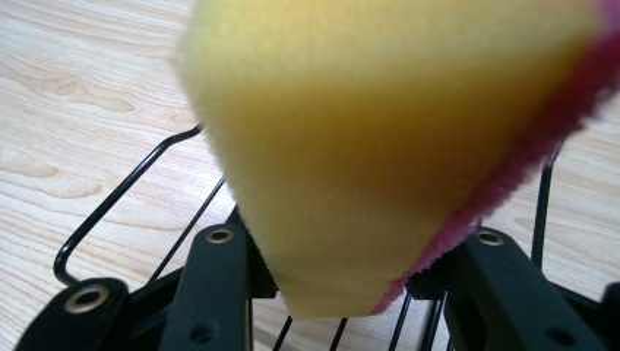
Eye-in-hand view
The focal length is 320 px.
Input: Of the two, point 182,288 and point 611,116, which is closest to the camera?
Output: Point 182,288
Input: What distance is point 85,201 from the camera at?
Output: 0.176 m
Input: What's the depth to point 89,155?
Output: 0.193 m
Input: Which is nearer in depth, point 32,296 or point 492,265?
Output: Point 492,265
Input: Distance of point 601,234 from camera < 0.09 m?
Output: No
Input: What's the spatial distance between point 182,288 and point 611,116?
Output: 0.257 m
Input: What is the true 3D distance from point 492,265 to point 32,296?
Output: 0.194 m
